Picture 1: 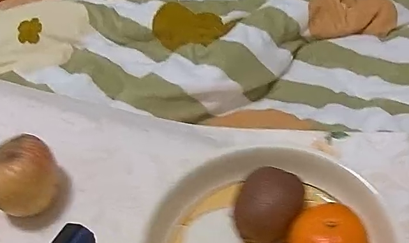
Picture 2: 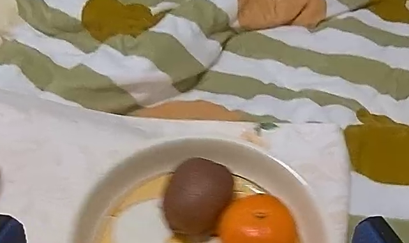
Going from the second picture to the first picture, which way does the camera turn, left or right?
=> left
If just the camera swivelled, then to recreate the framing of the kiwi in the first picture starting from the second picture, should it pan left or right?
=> left
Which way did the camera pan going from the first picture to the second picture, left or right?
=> right
